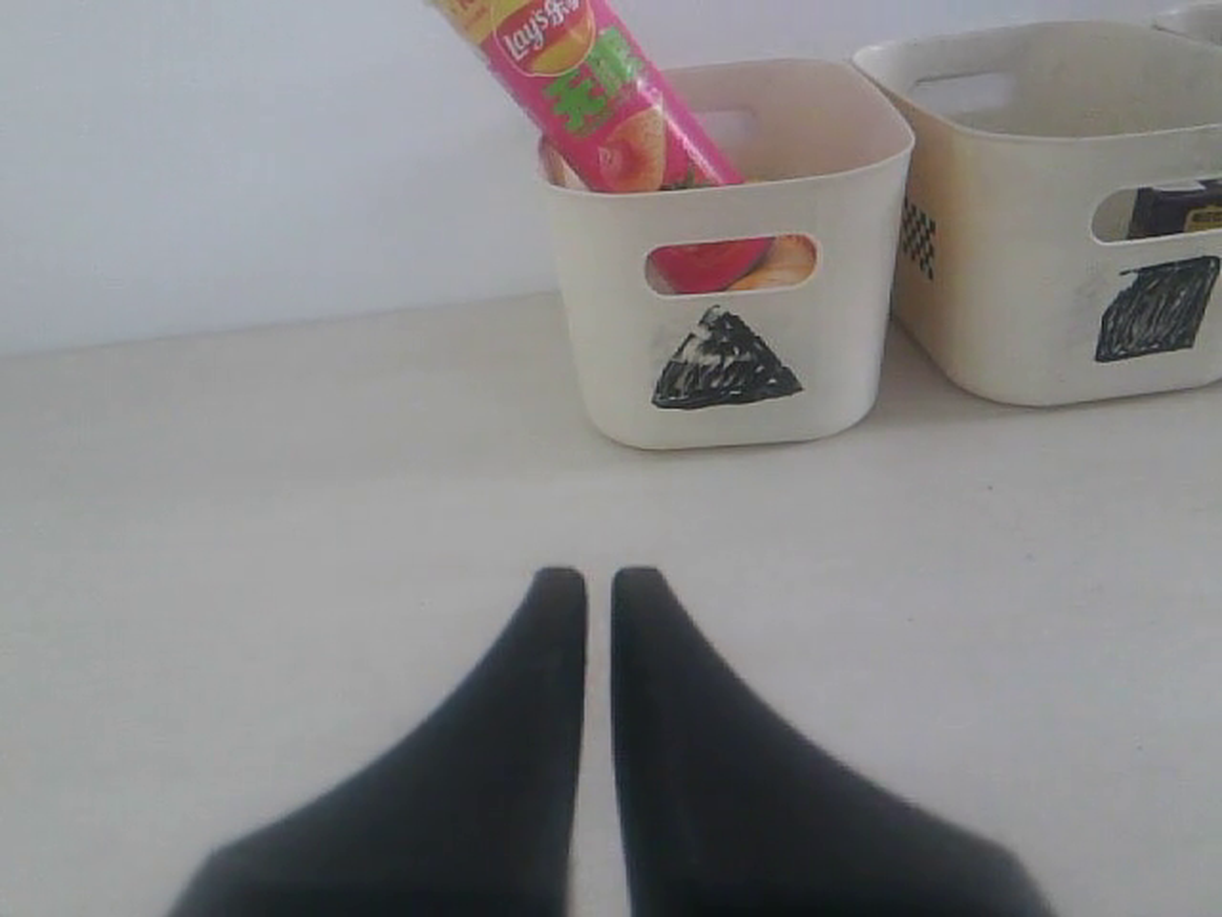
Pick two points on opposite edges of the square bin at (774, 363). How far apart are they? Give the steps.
Real span: about 15.6 cm
Opposite edges: (558, 268), (896, 242)
Apparent span = sqrt((896 - 558)^2 + (268 - 242)^2) = 339 px
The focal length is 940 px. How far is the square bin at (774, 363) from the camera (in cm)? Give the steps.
Distance from the camera = focal length * real span / apparent span = 940 * 15.6 / 339 = 43.3 cm
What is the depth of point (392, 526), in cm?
45.7
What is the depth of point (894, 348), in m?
0.551
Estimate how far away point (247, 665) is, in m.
0.387
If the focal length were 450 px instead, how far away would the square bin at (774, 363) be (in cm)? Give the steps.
Distance from the camera = focal length * real span / apparent span = 450 * 15.6 / 339 = 20.7 cm
